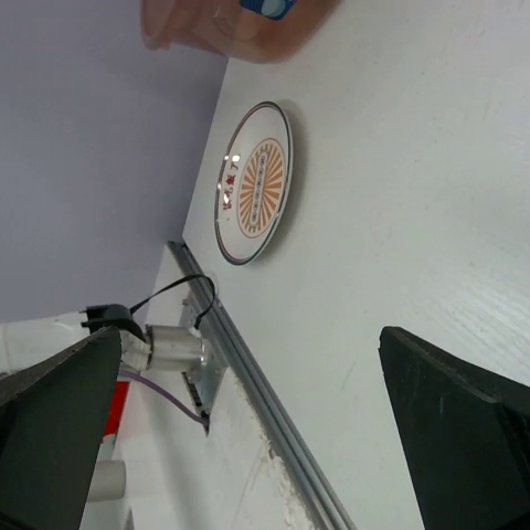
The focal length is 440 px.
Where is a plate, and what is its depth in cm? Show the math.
Location: (256, 168)
Edge pixels: (236, 263), (272, 103)
Apparent size = sqrt((272 - 236)^2 + (263 - 103)^2) = 164 px
Actual size: about 19.4 cm
Distance from the camera = focal length * actual size / apparent size = 440 * 19.4 / 164 = 52.0 cm
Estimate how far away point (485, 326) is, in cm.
25.5
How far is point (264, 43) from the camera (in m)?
0.486
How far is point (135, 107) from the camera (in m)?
0.733
